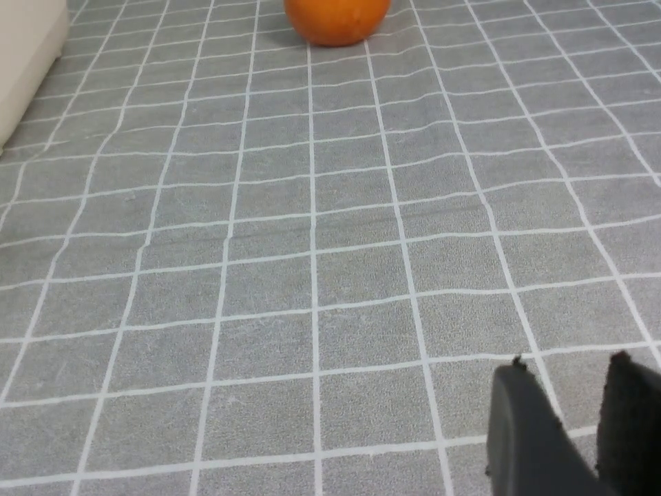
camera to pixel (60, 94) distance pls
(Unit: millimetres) 526 millimetres.
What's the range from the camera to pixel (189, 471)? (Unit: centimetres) 24.6 centimetres.
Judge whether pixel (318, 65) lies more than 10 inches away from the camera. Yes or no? Yes.
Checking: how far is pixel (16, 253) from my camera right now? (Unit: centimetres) 36.5 centimetres.
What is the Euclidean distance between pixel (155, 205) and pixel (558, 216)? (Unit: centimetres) 23.5 centimetres.
